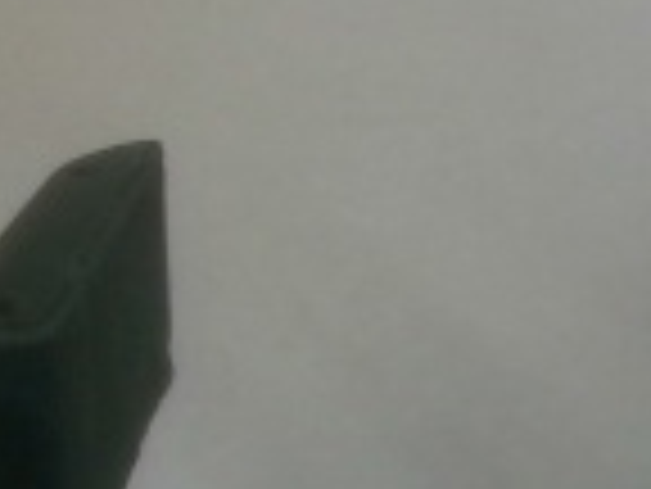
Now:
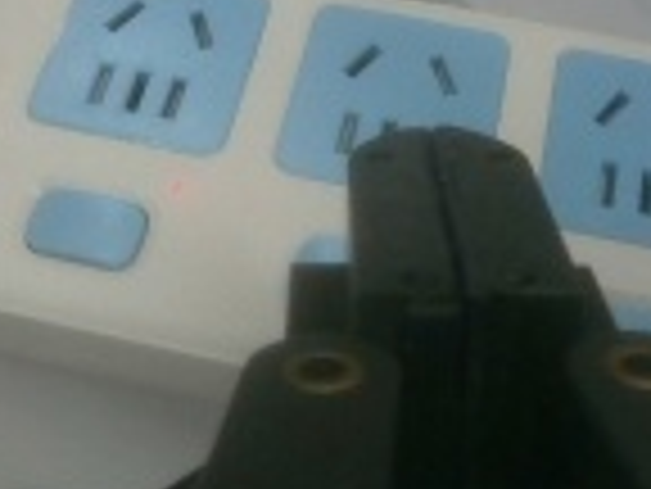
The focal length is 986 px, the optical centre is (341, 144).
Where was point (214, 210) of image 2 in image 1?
out of view
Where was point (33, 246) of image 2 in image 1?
out of view
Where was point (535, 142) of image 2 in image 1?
out of view
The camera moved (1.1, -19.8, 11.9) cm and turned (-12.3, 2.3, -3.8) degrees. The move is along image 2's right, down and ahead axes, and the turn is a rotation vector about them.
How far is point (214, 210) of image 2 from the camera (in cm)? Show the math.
Match in image 1: out of view, so can't triangulate
Estimated depth ≈ 15.3 cm
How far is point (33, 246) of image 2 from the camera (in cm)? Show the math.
Match in image 1: out of view, so can't triangulate
Estimated depth ≈ 15.0 cm
